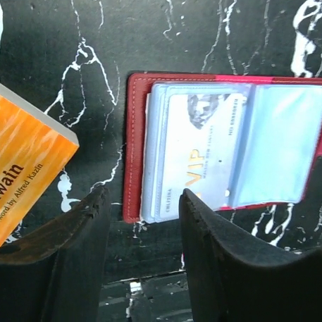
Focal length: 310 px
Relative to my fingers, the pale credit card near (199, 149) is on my right.
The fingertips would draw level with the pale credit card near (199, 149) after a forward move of 5.0 centimeters.
